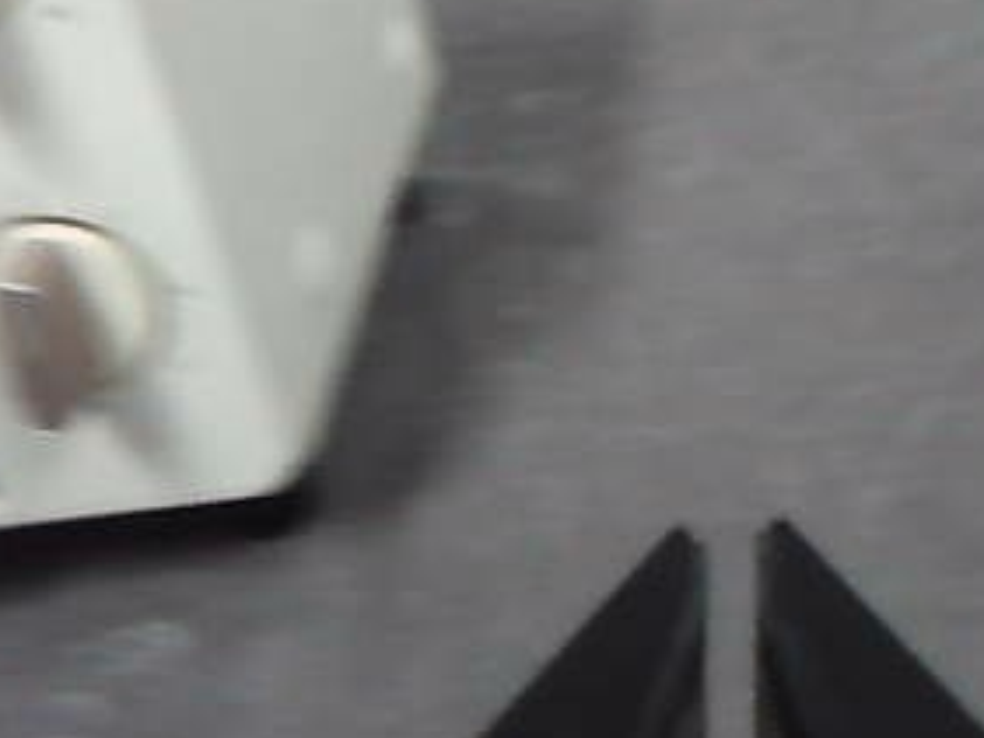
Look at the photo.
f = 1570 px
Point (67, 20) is 13.4 cm above the table.
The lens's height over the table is 22.4 cm.
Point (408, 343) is 0.0 cm above the table.
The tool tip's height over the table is 14.0 cm.
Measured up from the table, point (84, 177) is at 10.4 cm.
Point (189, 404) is 5.2 cm above the table.
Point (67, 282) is 8.5 cm above the table.
